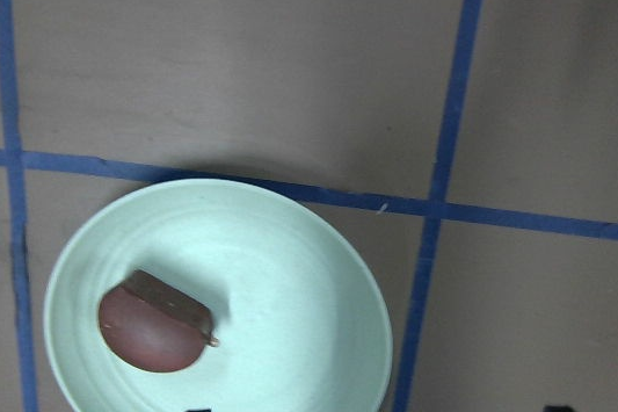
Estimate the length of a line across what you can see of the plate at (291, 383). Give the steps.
Actual span ≈ 19.9 cm
Edge pixels: (47, 286), (389, 378)
Span in the image = √((389 − 47)² + (378 − 286)²) = 354 px
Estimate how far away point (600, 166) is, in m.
0.297
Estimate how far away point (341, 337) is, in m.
0.327
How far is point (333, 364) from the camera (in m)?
0.334
